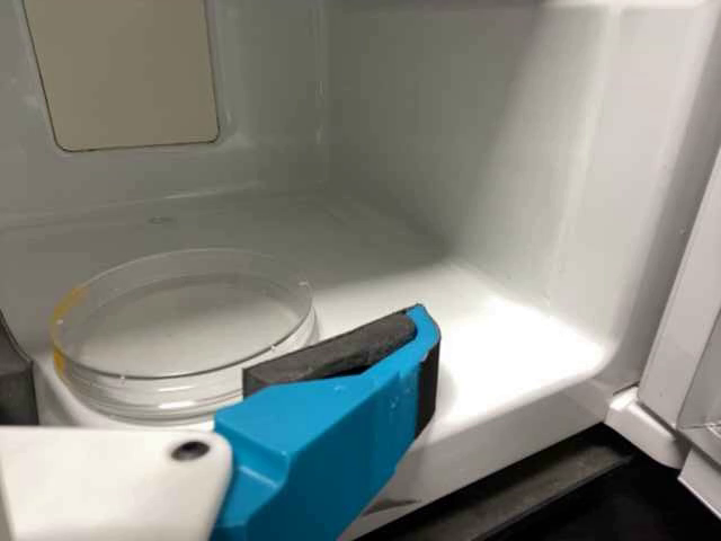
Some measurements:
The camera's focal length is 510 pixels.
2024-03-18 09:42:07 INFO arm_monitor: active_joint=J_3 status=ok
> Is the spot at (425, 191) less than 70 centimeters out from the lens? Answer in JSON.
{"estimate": true}
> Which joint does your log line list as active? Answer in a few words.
J_3
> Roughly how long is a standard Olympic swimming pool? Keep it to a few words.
50 metres
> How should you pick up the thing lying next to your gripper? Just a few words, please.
Gently by the sides, keeping it level
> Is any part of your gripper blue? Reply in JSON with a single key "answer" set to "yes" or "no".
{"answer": "yes"}
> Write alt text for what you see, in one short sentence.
A clear round dish sits inside a white chamber beside a robot gripper.
